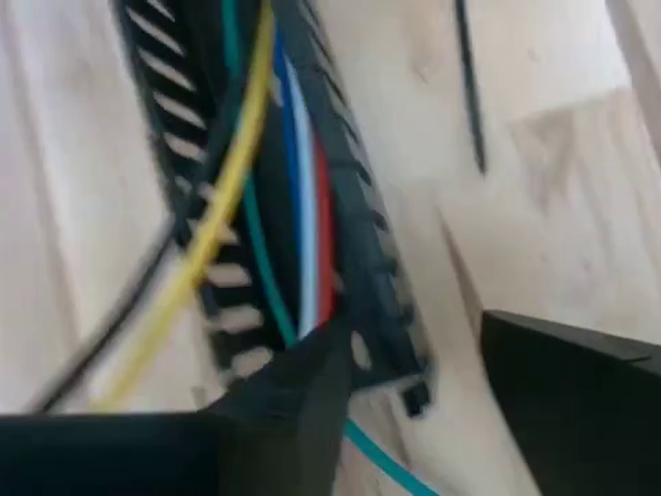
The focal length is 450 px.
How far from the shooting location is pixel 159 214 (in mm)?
182

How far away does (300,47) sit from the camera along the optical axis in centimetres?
12.4

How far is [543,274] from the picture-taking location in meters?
0.140

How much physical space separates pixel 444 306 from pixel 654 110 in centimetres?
9.2

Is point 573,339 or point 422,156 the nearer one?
point 573,339

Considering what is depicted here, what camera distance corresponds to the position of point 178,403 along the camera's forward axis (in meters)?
0.177

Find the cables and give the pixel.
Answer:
[306,207]

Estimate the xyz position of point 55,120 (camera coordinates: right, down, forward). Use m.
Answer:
(-0.114, -0.053, 0.197)

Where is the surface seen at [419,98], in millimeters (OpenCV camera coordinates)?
(31, -52, 154)

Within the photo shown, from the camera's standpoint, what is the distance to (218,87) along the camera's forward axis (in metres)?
0.173

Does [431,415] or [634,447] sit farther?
[431,415]

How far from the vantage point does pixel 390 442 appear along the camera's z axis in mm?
153

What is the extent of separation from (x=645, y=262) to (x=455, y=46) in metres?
0.095

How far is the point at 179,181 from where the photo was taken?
5.65 inches

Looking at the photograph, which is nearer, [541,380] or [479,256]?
[541,380]

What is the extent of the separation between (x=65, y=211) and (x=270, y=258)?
9.6 centimetres

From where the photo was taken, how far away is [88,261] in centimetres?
19.0

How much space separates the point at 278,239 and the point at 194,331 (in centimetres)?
5.0
